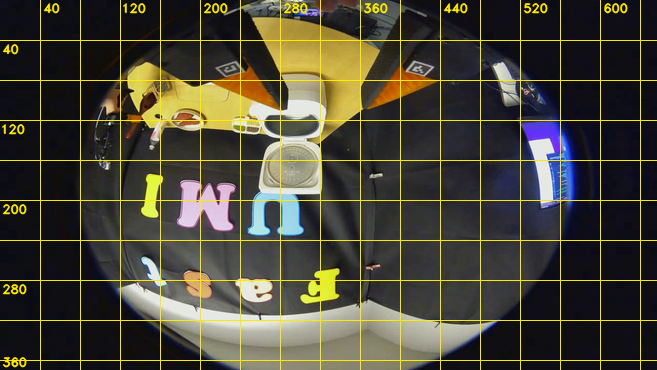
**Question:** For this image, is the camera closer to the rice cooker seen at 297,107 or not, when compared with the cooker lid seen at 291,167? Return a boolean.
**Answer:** True

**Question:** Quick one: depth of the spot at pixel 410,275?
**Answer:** 76.9 centimetres

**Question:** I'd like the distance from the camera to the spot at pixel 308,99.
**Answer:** 39.8 centimetres

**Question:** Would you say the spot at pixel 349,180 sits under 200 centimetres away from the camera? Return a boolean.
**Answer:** True

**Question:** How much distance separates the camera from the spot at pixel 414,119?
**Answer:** 85.1 centimetres

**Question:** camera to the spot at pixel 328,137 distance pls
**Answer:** 116.5 centimetres

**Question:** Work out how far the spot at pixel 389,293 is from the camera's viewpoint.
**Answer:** 85.6 centimetres

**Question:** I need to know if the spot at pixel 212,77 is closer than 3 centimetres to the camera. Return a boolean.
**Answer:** False

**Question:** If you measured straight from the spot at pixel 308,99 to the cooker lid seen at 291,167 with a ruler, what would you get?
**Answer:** 32.0 centimetres

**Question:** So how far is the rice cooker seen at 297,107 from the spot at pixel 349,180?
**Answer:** 80.3 centimetres

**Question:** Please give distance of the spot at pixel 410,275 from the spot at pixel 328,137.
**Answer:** 120.9 centimetres

